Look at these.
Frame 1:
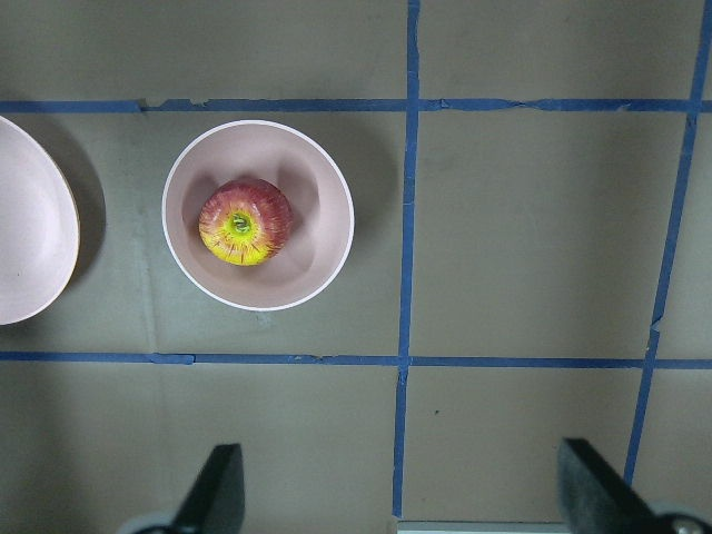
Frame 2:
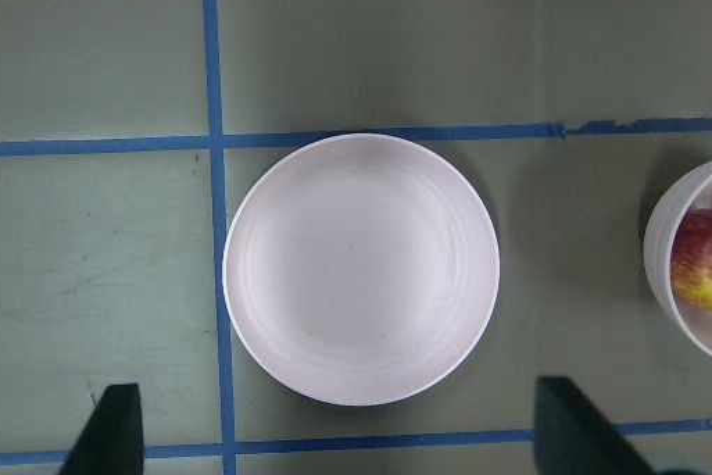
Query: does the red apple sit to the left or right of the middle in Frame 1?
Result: left
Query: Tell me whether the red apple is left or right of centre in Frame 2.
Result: right
